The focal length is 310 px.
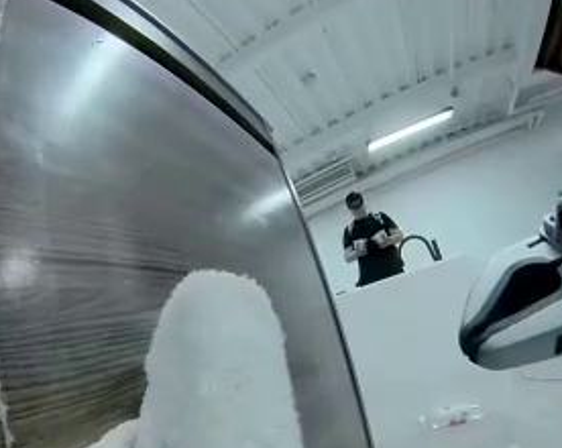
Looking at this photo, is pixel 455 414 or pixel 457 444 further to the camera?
pixel 455 414

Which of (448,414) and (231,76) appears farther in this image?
(231,76)

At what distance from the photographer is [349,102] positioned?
4.171 metres

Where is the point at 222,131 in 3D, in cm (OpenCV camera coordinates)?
(-5.7, -9.7, 33.0)

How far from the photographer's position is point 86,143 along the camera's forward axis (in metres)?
0.155

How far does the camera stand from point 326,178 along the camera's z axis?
17.315 feet

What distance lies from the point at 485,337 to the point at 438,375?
1.137 m

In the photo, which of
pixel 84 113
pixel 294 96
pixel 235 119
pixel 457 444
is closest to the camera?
pixel 84 113

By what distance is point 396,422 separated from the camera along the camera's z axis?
3.530 ft

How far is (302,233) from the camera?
396 millimetres

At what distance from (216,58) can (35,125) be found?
3317 mm

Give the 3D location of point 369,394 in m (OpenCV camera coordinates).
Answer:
(0.399, 0.677, 1.149)

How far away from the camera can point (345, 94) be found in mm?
4014

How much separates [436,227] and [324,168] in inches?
78.55

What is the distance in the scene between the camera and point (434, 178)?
521.3 centimetres

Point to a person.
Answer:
(367, 239)

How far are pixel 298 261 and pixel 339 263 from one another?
5.335 meters

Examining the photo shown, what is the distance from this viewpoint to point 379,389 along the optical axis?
1.142 meters
